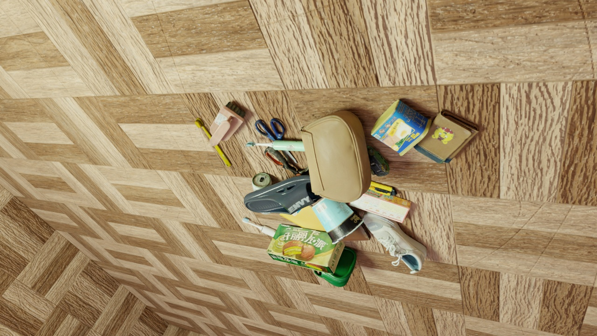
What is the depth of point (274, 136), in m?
1.126
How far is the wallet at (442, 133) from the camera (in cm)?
89.7
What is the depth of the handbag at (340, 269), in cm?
141.4
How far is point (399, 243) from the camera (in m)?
1.182
